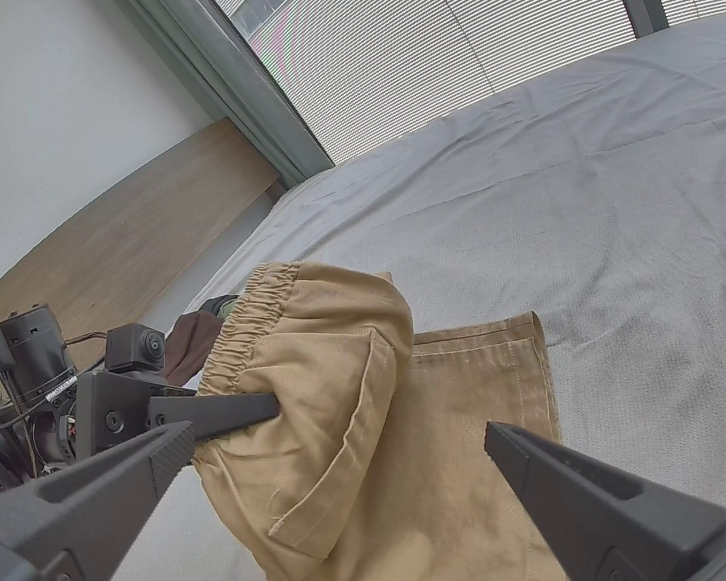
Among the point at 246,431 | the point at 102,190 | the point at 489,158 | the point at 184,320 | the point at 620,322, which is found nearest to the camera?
the point at 246,431

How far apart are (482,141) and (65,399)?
772 millimetres

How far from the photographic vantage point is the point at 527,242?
1.131 feet

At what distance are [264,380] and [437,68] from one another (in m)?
1.23

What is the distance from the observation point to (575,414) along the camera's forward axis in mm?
196

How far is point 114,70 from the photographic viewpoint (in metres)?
0.89

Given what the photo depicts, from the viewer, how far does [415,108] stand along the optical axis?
1114mm

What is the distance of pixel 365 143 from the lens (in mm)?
1279

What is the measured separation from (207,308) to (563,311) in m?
0.65

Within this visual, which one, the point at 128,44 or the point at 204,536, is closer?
the point at 204,536

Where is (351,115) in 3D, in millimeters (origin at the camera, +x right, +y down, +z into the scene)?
(-39, -734, 1208)

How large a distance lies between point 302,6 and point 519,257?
1.28m

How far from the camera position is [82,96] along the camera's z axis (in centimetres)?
78.9

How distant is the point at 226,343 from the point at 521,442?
0.482 feet

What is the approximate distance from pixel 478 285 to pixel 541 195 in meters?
0.17

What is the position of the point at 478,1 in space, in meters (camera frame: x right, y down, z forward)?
(0.411, -0.949, 0.773)

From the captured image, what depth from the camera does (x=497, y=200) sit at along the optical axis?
0.44m

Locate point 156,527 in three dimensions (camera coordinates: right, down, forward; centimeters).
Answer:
(-26.8, 32.6, 31.3)

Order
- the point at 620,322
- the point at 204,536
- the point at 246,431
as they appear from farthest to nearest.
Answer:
1. the point at 204,536
2. the point at 620,322
3. the point at 246,431

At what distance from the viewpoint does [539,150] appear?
0.47m

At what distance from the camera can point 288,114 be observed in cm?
119.0

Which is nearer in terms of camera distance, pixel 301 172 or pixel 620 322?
pixel 620 322

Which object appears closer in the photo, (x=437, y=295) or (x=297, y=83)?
(x=437, y=295)
